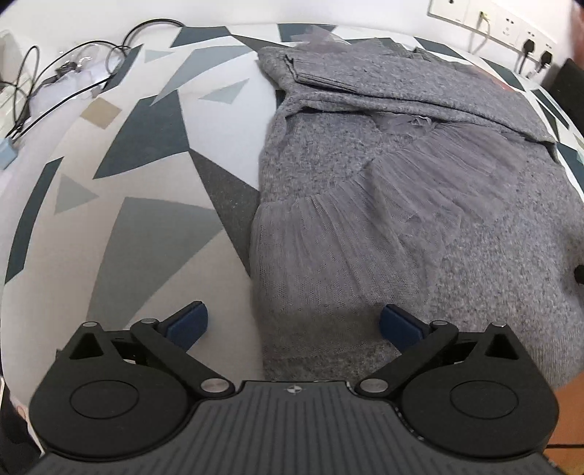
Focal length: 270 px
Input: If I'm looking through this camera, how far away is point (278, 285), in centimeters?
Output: about 15.5 centimeters
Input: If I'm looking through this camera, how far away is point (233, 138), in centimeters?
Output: about 22.3 centimeters
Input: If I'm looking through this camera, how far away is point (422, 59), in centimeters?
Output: about 30.5 centimeters
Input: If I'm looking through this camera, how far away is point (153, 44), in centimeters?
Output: about 34.3 centimeters
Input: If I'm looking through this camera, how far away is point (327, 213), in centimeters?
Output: about 17.8 centimeters
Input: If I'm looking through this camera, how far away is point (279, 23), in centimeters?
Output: about 38.3 centimeters
